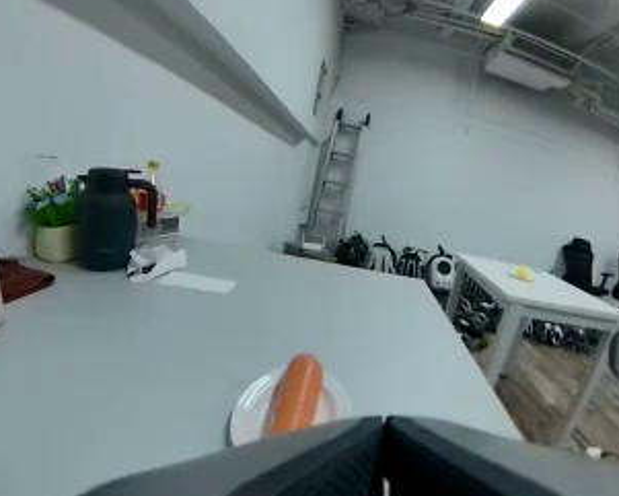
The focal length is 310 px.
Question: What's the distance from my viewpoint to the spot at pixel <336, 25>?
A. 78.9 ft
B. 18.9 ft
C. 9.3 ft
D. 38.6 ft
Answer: C.

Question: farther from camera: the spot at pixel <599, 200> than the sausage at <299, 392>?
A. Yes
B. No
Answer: A.

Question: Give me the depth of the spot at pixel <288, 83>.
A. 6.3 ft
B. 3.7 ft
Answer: A.

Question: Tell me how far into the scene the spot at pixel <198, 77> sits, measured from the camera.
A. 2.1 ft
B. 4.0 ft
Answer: B.

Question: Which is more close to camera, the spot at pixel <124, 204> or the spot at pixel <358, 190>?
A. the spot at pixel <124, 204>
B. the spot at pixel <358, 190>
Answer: A.

